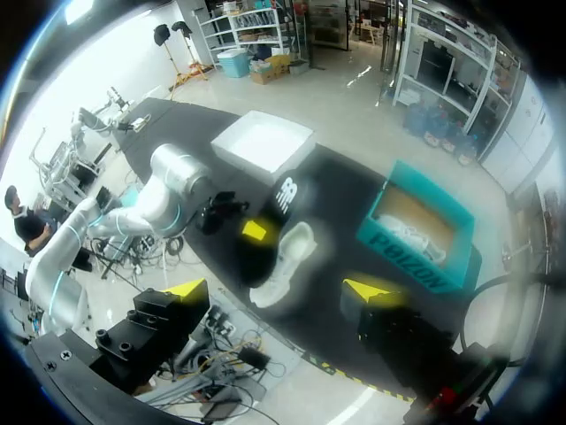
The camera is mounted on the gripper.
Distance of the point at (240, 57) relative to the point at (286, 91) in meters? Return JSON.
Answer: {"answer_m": 1.41}
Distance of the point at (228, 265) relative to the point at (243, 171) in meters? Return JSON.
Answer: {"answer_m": 0.40}
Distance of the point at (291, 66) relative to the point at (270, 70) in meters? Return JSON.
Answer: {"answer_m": 0.43}
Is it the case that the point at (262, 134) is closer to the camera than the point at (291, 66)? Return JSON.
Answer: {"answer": true}
